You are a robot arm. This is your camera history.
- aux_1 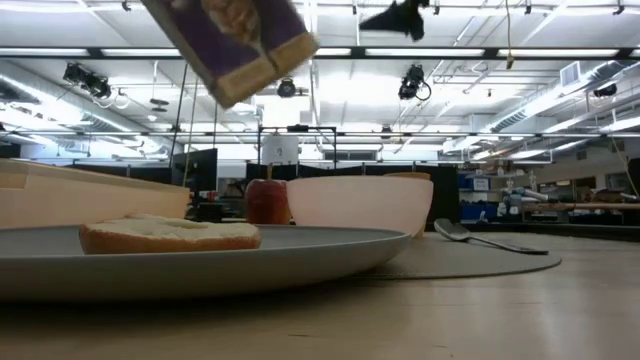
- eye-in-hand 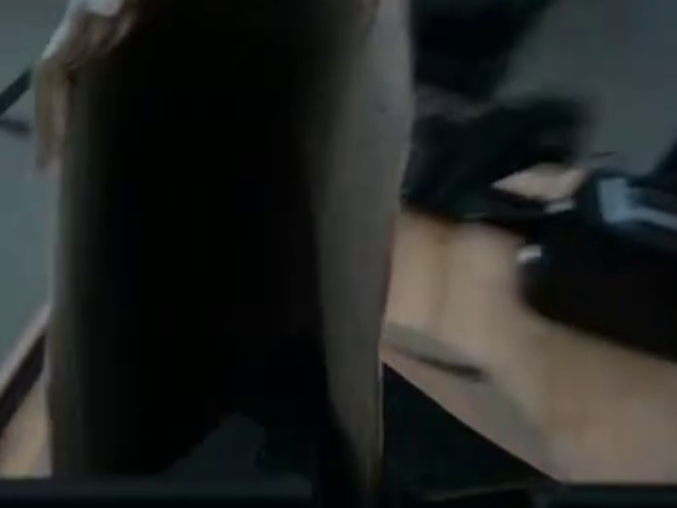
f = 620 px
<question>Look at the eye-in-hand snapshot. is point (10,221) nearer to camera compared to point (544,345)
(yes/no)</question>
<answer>No.</answer>
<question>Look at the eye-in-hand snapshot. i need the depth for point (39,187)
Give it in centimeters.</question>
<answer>About 195 cm.</answer>
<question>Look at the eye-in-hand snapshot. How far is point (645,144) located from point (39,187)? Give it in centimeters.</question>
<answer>About 246 cm.</answer>
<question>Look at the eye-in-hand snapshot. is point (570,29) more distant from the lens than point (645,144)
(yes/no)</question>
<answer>Yes.</answer>
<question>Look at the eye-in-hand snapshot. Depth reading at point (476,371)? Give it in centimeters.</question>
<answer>About 73 cm.</answer>
